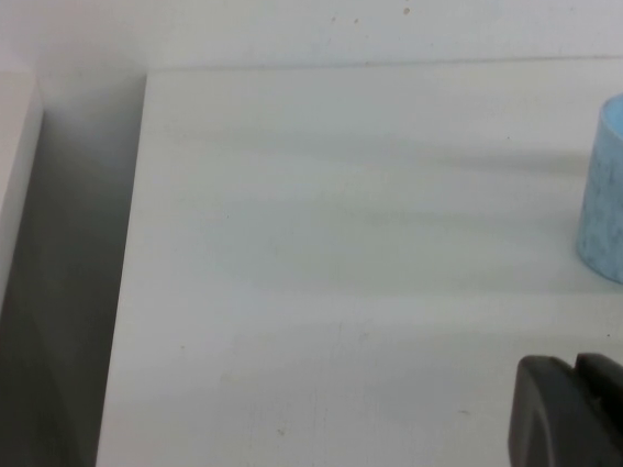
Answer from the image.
I need the actual distance from the point at (488, 387) to the point at (220, 277), not the on-screen one. In inches, please. A rough figure will do. Answer in a sentence. Answer: The Euclidean distance from the point at (488, 387) to the point at (220, 277) measures 6 inches.
The point at (481, 92) nearer to the lens than the point at (24, 314)? True or false? Answer: true
Where along the depth axis is the point at (48, 106), counting from the camera (inches)? A rough figure will do. Answer in a sentence. Answer: The point at (48, 106) is at a depth of 24 inches.
What's the range from the camera to the point at (500, 163) (inches)? A rough figure will do. Answer in a sentence. Answer: The camera is separated from the point at (500, 163) by 19 inches.
What's the range from the camera to the point at (220, 277) (inches)? A rough figure will do. Answer in a sentence. Answer: Relative to the camera, the point at (220, 277) sits at a depth of 15 inches.
Please tell me the depth of the point at (488, 387) as seen from the camera. In inches, please. A rough figure will do. Answer in a sentence. Answer: From where the picture was taken, the point at (488, 387) is about 12 inches away.
What depth would a depth sensor at the camera report for the point at (345, 29) (inches)? A rough figure will do. Answer in a sentence. Answer: The z-distance from the camera to the point at (345, 29) is 23 inches.
